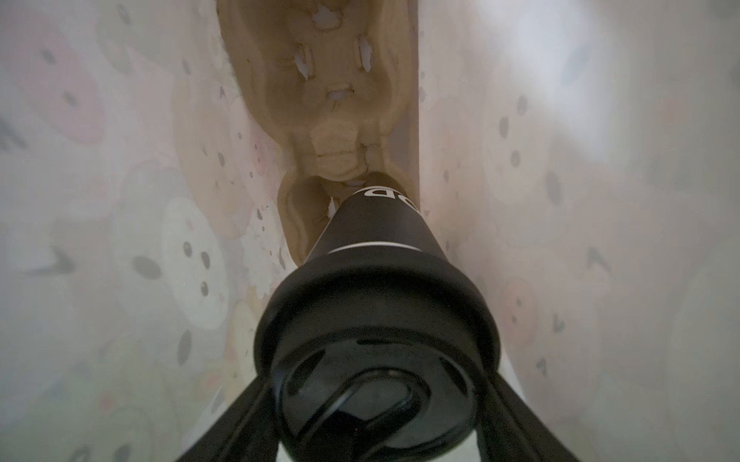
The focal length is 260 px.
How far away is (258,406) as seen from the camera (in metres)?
0.068

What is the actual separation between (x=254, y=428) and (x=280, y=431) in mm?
11

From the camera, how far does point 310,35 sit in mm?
146

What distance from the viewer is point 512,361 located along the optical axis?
19.8cm

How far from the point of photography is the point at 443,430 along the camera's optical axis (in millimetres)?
79

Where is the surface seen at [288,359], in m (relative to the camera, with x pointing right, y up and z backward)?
(-0.021, -0.029, -0.060)

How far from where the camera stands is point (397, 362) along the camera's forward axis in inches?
2.43

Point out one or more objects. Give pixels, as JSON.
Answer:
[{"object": "bag", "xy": [120, 200]}, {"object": "black cup", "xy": [376, 228]}]

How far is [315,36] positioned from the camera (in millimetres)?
146

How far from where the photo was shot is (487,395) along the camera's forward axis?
76mm

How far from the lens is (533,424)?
0.225ft

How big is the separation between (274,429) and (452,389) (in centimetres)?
5.1

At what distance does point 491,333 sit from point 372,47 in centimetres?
14.6

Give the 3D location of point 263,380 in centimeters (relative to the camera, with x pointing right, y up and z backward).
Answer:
(-3.4, -4.3, -7.7)
